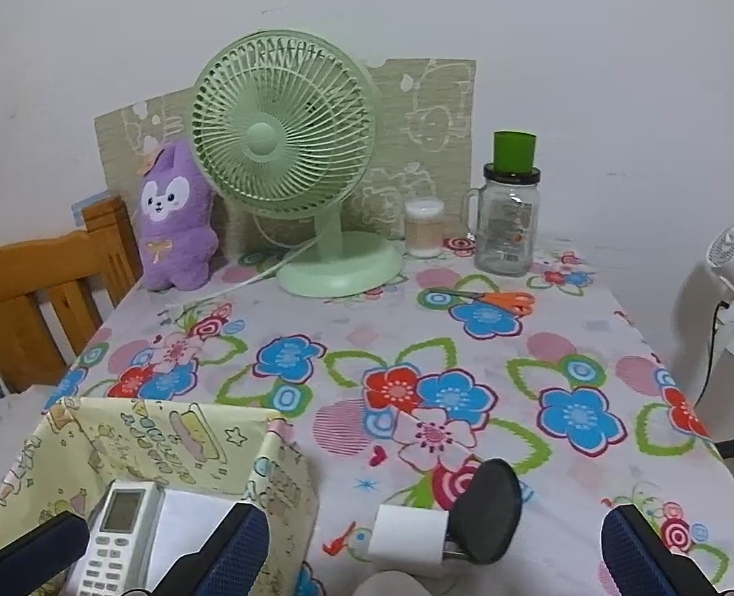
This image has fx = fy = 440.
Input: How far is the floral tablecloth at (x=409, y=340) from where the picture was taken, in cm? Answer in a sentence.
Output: The depth of the floral tablecloth at (x=409, y=340) is 46.2 centimetres.
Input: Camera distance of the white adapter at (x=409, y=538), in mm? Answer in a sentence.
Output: The white adapter at (x=409, y=538) has a depth from the camera of 240 millimetres.
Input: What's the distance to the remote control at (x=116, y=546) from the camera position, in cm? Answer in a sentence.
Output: Along the camera's viewing axis, the remote control at (x=116, y=546) is 23.9 centimetres out.
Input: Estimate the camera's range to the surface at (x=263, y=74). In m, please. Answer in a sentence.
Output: From where the picture was taken, the surface at (x=263, y=74) is about 0.397 metres away.
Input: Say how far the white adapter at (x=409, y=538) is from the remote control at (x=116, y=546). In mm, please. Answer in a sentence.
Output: The white adapter at (x=409, y=538) and the remote control at (x=116, y=546) are 210 millimetres apart.
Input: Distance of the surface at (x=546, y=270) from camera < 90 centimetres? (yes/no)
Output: Yes
